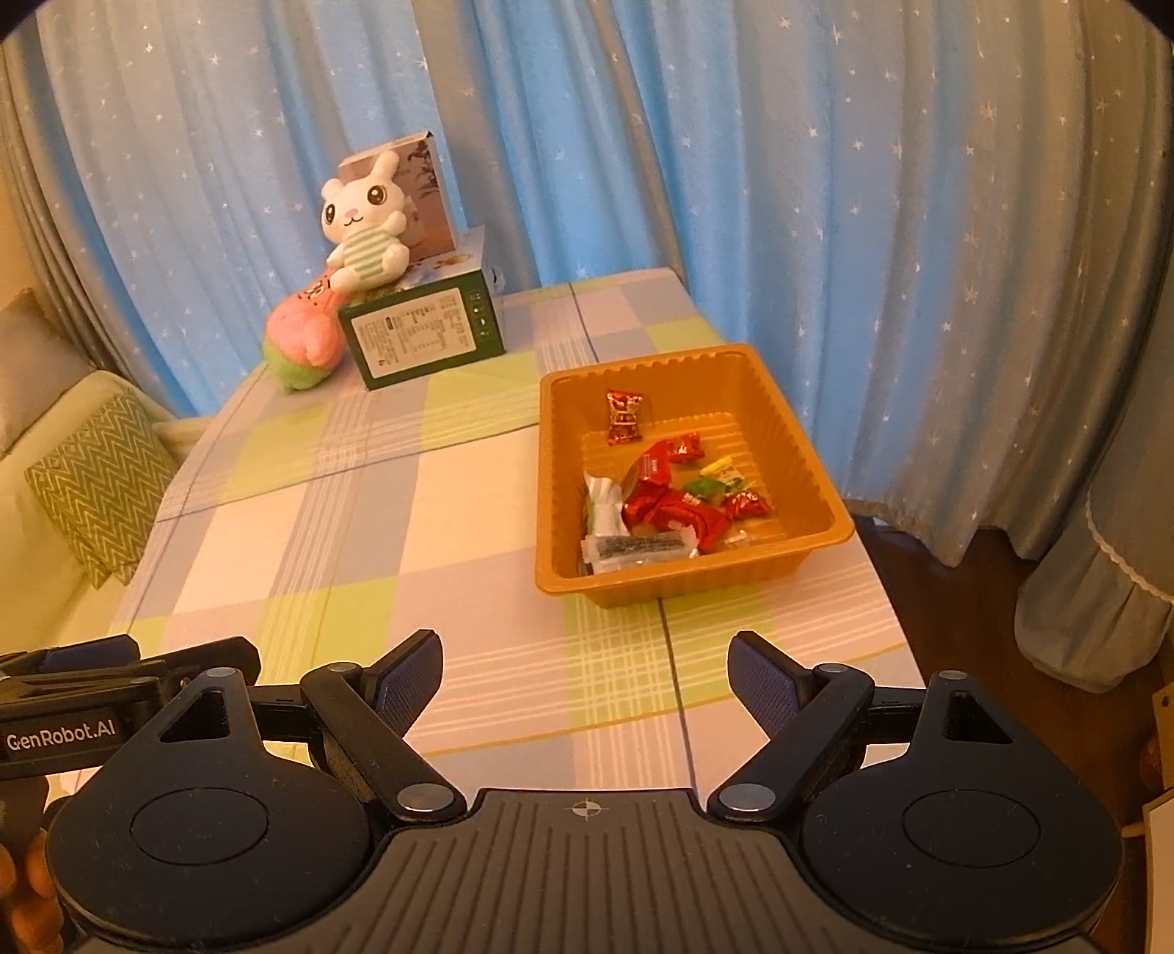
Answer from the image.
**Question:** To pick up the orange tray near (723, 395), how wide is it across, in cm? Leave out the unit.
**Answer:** 21.9

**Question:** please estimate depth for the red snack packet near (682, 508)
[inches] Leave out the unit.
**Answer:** 17.2

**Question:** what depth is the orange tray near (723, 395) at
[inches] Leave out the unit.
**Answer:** 21.7

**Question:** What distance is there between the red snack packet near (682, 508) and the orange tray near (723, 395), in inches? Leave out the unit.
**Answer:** 6.9

